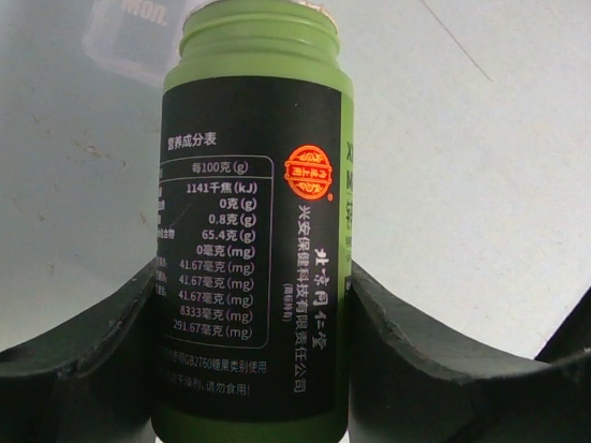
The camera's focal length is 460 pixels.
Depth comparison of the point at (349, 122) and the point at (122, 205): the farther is the point at (122, 205).
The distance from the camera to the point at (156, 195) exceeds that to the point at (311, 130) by 6.1cm.
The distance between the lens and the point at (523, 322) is 19.9cm.
